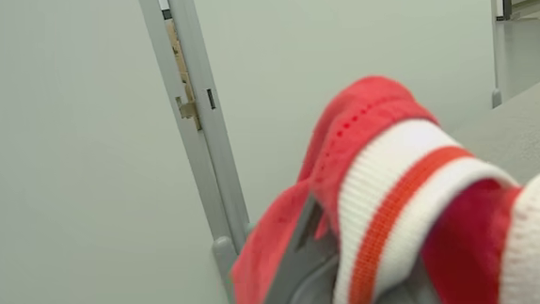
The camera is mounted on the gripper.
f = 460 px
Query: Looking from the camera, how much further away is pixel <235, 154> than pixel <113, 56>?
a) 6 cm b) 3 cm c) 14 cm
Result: c
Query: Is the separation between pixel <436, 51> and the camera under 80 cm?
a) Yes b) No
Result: b
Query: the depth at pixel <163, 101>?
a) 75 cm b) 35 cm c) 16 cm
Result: a
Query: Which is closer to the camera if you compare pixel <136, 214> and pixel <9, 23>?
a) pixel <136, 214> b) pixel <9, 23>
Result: b
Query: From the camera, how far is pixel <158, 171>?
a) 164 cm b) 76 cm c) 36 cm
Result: b
